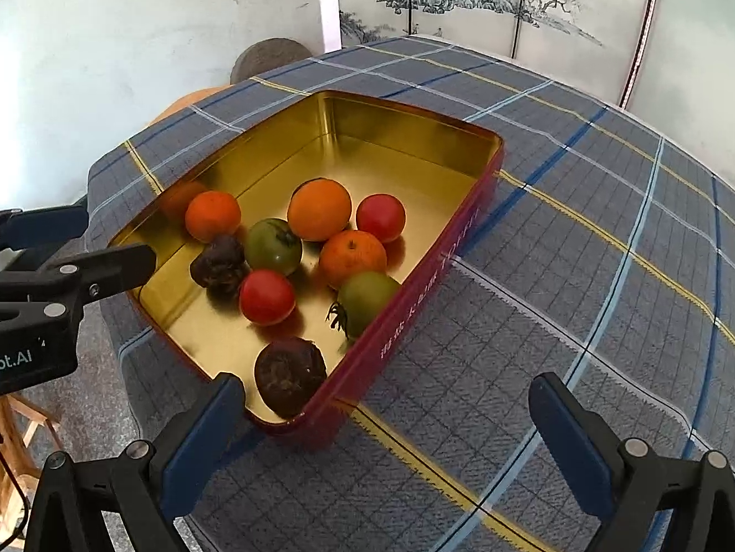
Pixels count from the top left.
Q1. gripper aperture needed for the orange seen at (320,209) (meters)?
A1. 0.038

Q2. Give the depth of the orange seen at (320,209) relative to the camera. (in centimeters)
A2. 18.2

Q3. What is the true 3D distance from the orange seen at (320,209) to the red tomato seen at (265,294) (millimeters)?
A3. 55

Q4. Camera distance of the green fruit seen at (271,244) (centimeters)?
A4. 18.3

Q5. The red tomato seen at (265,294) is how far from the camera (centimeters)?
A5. 16.9

